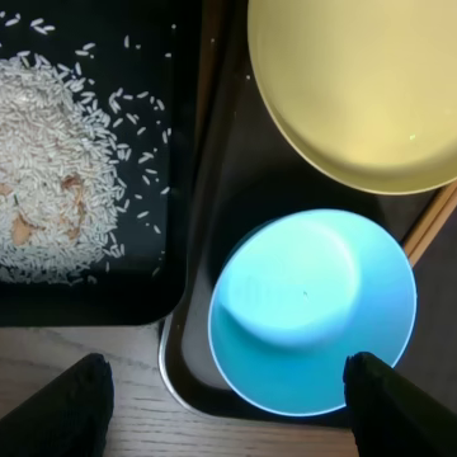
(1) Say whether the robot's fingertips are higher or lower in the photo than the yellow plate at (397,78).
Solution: lower
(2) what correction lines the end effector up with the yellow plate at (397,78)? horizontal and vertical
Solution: 107mm right / 45mm up
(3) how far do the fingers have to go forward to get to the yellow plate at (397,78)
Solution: 198mm
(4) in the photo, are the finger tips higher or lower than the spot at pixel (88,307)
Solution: lower
